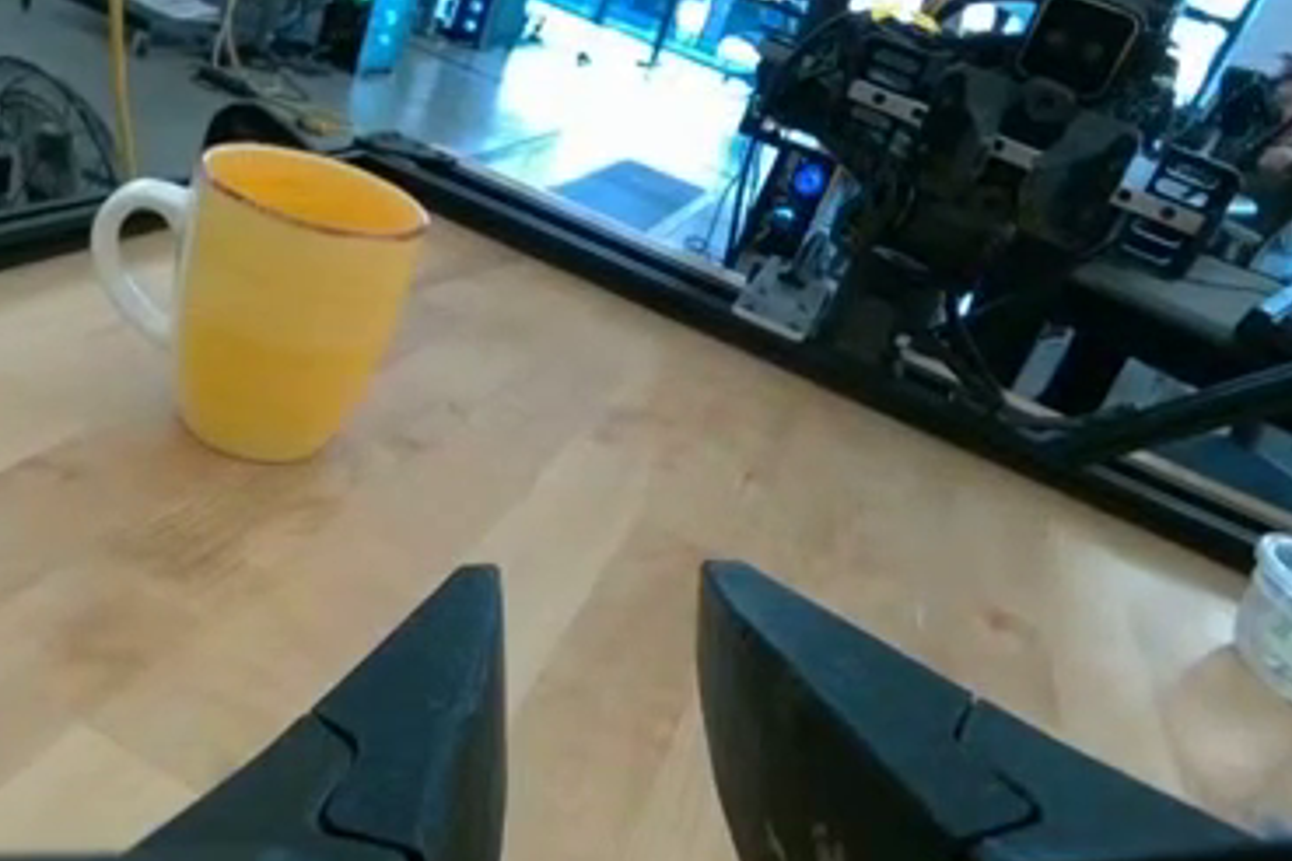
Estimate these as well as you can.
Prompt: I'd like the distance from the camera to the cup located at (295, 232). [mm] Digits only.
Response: 384

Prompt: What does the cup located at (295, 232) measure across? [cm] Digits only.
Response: 12.0

